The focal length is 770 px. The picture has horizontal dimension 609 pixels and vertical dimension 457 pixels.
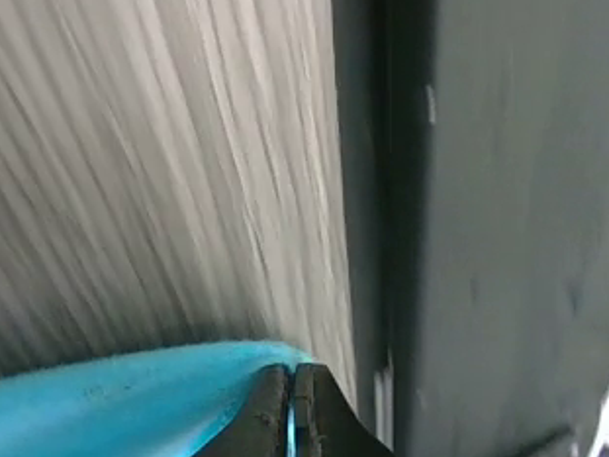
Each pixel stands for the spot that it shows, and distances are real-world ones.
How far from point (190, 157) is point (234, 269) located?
0.094 feet

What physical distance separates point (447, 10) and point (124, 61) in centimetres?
5.7

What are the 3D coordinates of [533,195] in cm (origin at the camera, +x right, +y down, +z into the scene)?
(5.4, -0.8, 18.3)

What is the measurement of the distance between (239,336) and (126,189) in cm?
4.9

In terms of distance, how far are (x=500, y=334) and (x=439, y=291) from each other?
0.04 metres

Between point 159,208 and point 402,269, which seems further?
point 402,269

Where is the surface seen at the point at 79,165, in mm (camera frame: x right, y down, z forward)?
(-32, -9, 109)

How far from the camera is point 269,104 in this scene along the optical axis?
0.12 m

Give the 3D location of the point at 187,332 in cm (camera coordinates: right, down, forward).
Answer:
(-2.2, 2.0, 14.4)

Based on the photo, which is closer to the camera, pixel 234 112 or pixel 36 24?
pixel 36 24

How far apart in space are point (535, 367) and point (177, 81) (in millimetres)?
184

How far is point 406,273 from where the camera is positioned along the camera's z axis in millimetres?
175

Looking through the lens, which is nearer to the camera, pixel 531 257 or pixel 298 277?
pixel 298 277

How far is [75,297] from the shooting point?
12.4cm

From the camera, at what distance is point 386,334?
0.19 m

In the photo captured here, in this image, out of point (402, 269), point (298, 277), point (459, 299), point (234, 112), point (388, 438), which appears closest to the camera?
point (234, 112)

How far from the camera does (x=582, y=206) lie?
0.20 metres

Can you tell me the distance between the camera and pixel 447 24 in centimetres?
13.3

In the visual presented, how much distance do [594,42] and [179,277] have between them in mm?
96

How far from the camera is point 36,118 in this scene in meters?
0.10

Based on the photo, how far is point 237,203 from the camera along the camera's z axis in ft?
0.43

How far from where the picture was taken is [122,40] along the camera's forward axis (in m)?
0.10

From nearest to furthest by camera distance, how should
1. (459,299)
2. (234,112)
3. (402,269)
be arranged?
(234,112) → (402,269) → (459,299)
